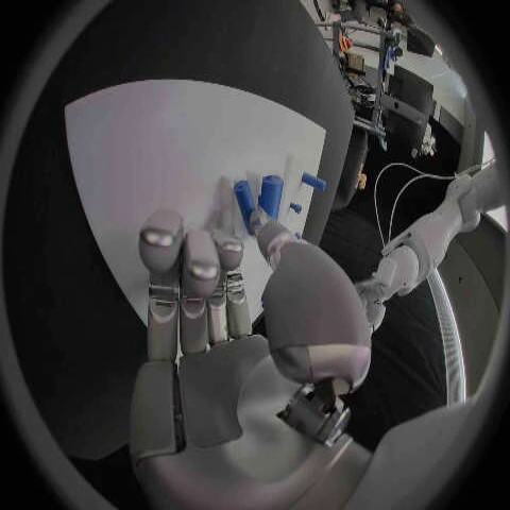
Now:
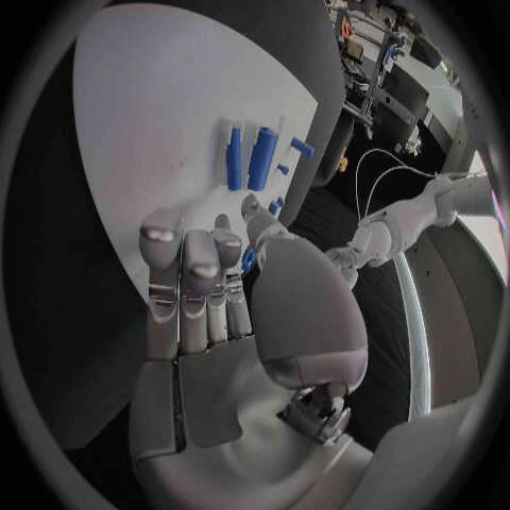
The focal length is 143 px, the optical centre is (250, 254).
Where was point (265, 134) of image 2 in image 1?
[268, 184]
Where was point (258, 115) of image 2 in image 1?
[263, 160]
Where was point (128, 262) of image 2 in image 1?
[145, 315]
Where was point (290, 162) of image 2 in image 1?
[303, 199]
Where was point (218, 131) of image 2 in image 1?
[220, 190]
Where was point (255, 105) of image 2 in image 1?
[257, 154]
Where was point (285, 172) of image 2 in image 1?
[298, 211]
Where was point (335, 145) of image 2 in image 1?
[351, 163]
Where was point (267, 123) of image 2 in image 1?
[272, 169]
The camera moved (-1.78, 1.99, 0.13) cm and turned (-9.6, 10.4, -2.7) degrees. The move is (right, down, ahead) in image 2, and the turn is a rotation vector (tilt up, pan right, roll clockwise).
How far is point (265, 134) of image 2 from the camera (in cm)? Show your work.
Same point in image 1: (268, 184)
Lens distortion: too large to triangulate
Depth by eye ≈ 12.9 cm
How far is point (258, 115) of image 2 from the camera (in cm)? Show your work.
Same point in image 1: (263, 160)
Lens distortion: too large to triangulate
Depth by eye ≈ 13.6 cm
